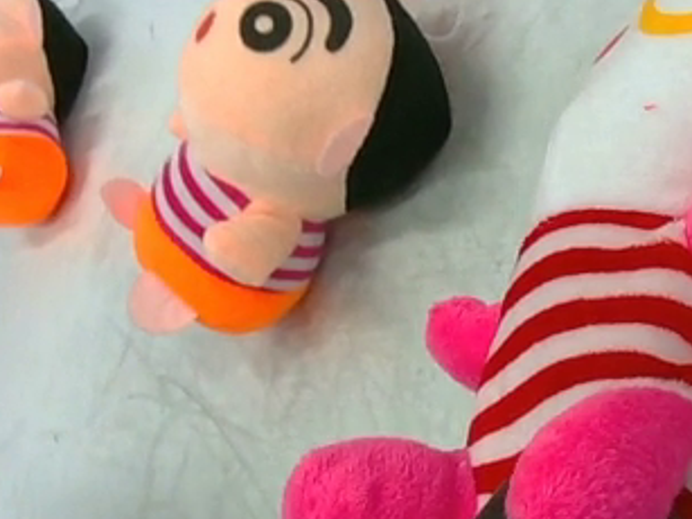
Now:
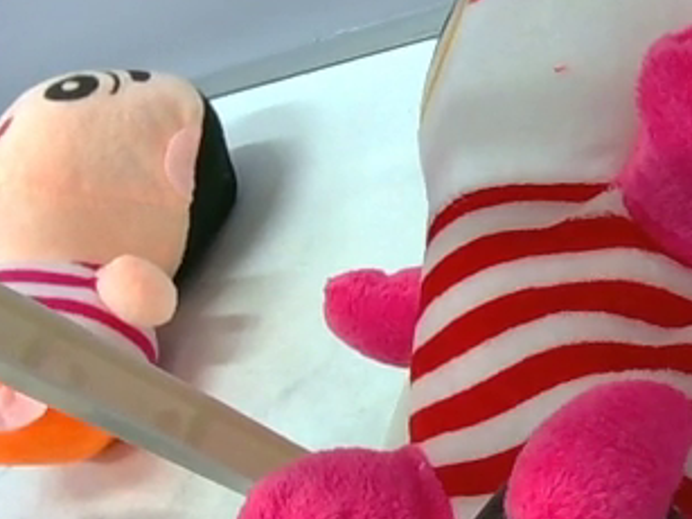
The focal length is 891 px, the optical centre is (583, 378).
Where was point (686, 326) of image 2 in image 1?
moved
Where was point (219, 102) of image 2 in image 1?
out of view
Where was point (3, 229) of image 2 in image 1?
out of view
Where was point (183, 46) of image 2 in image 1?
out of view
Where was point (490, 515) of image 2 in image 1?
on the gripper
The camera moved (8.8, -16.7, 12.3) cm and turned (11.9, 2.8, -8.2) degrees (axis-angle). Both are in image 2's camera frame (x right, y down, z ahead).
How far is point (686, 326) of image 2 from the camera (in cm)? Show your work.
Match in image 1: it moved, so can't triangulate
Depth ≈ 14.7 cm
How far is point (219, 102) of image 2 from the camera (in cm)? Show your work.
Match in image 1: out of view, so can't triangulate
Depth ≈ 47.0 cm
